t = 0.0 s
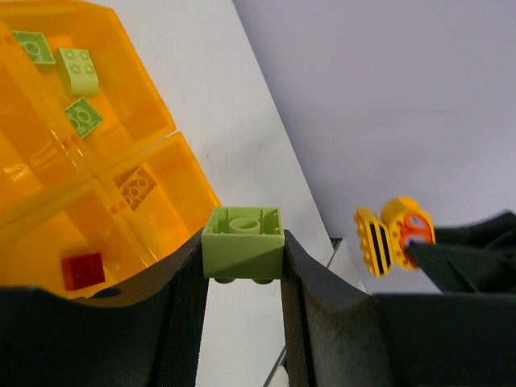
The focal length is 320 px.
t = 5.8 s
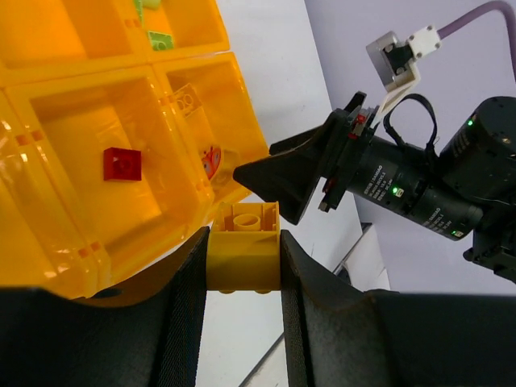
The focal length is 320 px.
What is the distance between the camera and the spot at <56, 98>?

about 0.232 m

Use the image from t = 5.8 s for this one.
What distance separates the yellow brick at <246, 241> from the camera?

about 0.136 m

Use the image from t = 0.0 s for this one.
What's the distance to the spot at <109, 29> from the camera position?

about 0.329 m

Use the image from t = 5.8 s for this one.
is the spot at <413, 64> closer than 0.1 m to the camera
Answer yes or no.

no

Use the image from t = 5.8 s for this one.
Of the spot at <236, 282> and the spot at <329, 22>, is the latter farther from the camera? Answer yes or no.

yes

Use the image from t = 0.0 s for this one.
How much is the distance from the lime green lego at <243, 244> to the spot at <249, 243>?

about 0.002 m

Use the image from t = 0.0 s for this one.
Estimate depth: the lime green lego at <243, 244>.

about 0.110 m

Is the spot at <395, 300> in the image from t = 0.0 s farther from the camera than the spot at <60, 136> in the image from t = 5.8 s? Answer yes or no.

no

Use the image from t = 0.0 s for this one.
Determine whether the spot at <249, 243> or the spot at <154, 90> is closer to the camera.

the spot at <249, 243>

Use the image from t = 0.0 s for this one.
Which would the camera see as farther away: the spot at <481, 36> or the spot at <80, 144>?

the spot at <481, 36>

